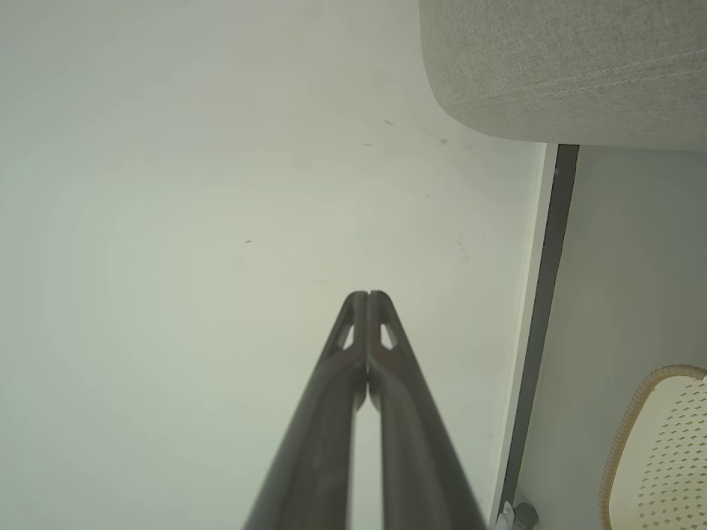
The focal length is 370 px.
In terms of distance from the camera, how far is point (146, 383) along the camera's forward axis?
717 mm

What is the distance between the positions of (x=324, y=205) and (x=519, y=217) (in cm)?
34.9

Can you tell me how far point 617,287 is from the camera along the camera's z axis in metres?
0.555

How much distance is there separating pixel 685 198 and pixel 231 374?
789mm

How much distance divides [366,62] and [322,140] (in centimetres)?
12.8

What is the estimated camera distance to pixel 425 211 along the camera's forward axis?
24.90 inches

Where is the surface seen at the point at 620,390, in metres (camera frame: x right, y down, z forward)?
(0.442, 0.207, 0.551)

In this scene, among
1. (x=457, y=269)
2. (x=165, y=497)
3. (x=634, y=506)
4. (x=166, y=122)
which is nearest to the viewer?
(x=634, y=506)

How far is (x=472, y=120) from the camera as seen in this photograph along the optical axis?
0.365 metres

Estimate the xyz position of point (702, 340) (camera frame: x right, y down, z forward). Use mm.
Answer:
(443, 94, 412)

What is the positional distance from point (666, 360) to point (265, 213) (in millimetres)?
645

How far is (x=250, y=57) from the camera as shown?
54.5 centimetres

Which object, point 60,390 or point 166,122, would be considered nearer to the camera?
point 166,122

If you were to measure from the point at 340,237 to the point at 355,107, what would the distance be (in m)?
0.205

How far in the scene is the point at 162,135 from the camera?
0.575m

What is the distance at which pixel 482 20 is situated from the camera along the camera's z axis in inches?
9.98

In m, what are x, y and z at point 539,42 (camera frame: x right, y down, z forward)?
(0.105, -0.126, 0.205)

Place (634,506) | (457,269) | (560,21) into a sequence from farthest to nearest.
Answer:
(457,269)
(634,506)
(560,21)

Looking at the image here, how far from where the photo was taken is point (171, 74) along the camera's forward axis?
1.797 ft

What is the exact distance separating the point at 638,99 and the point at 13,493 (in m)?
1.226

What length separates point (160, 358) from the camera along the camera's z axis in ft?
2.301

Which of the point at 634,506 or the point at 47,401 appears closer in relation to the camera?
the point at 634,506

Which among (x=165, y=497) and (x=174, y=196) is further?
(x=165, y=497)
